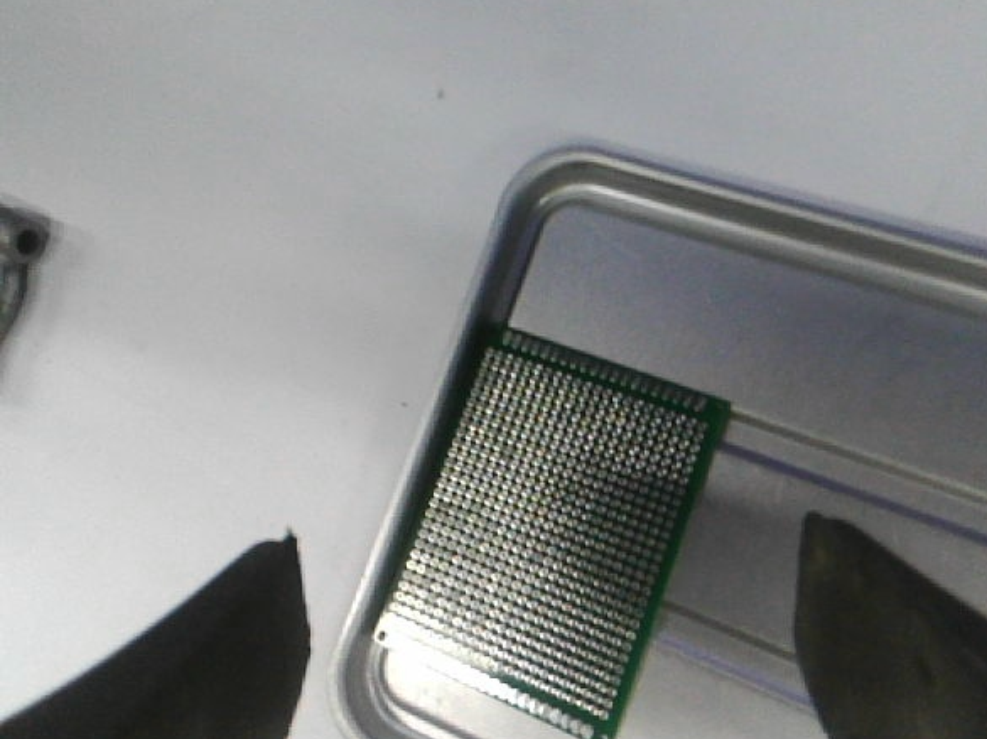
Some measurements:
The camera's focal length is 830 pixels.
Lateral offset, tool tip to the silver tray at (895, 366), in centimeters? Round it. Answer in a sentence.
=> My estimate is 8 cm to the right.
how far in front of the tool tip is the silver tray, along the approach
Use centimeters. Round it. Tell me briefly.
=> Close to 7 cm.
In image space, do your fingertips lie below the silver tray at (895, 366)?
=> Yes.
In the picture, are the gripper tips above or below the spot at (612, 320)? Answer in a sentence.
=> In the picture, the gripper tips are below the spot at (612, 320).
